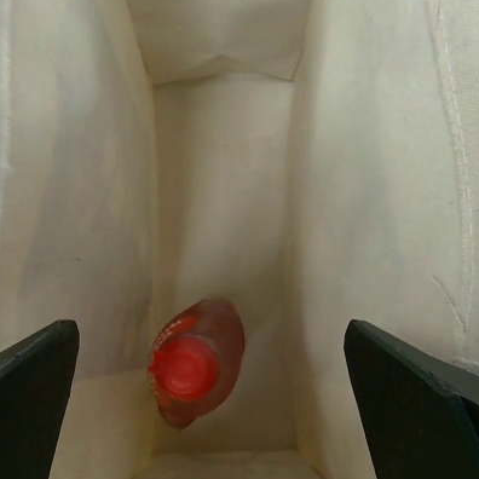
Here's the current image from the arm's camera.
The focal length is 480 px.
[request] Which direction and how far sideways to align the fingertips with the bag at (368,218) in centimetres?
[reply] Right 6.3 cm.
[request] how far forward must the claw go to be level with the bag at (368,218)
Give it in centimetres.
[reply] 5.5 cm.
